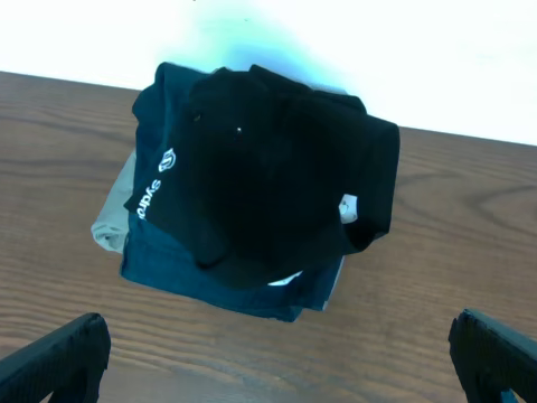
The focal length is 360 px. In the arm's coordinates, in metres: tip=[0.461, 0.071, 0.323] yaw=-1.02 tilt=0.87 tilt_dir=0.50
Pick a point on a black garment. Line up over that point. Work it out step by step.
Black garment: pixel (276, 147)
Going straight down, the gripper lands at: (259, 353)
Offset right in the image: about 0.009 m
Offset up in the image: about 0.181 m
Image right, in the arm's axes = (cos(yaw), sin(yaw)) = (cos(-1.02), sin(-1.02)) = (0.523, -0.852)
Image up, in the arm's axes = (-sin(yaw), cos(yaw)) = (0.852, 0.523)
Move = offset right * image right + offset up * image up = 0.009 * (0.523, -0.852) + 0.181 * (0.852, 0.523) = (0.159, 0.087) m
Target = tip + move = (0.461, 0.071) + (0.159, 0.087) = (0.620, 0.158) m
Length of the move = sqrt(0.159^2 + 0.087^2) = 0.181 m
Lined up before moving (within 0.02 m)? 0.181 >= 0.02, so no
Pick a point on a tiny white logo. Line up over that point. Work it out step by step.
Tiny white logo: pixel (168, 160)
Going straight down, the gripper lands at: (259, 353)
Offset right in the image: about -0.091 m
Offset up in the image: about 0.161 m
Image right, in the arm's axes = (cos(yaw), sin(yaw)) = (cos(-1.02), sin(-1.02)) = (0.523, -0.852)
Image up, in the arm's axes = (-sin(yaw), cos(yaw)) = (0.852, 0.523)
Move = offset right * image right + offset up * image up = -0.091 * (0.523, -0.852) + 0.161 * (0.852, 0.523) = (0.090, 0.162) m
Target = tip + move = (0.461, 0.071) + (0.090, 0.162) = (0.551, 0.233) m
Length of the move = sqrt(0.090^2 + 0.162^2) = 0.185 m
Lined up before moving (within 0.02 m)? 0.185 >= 0.02, so no
